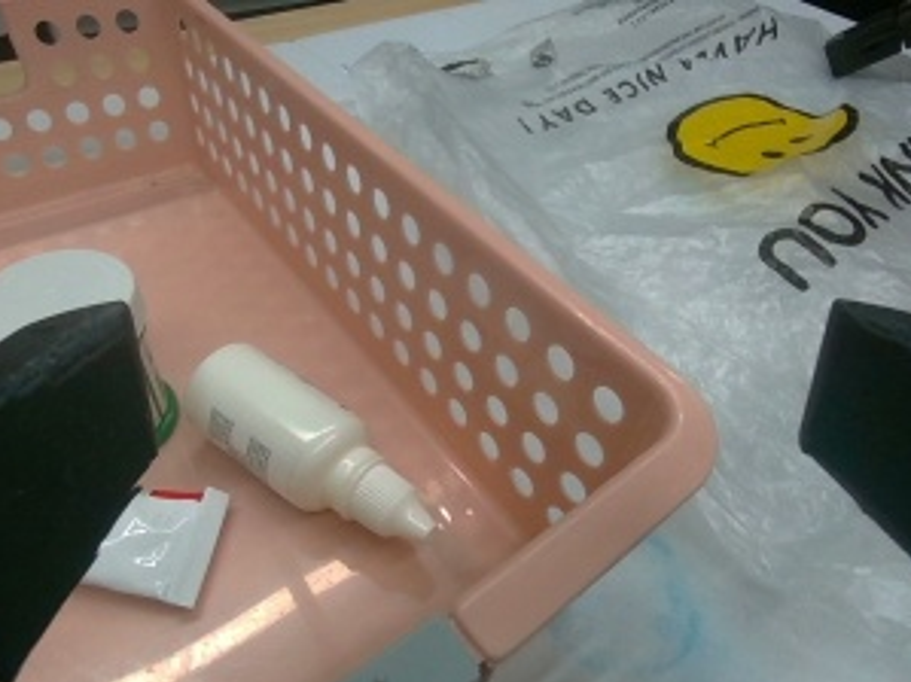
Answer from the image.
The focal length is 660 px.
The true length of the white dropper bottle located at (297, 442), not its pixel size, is 83 millimetres.
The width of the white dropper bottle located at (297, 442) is 30 millimetres.
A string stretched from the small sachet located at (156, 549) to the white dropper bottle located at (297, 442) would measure 47 millimetres.
